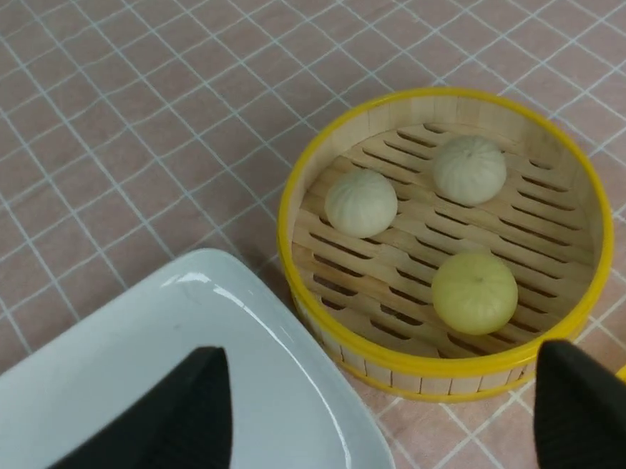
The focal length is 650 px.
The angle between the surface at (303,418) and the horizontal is 3 deg.
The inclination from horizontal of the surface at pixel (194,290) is 21 deg.
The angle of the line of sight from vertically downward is 33 deg.
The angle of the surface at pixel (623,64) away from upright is 90 deg.
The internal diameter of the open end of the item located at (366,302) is 21.3 centimetres.
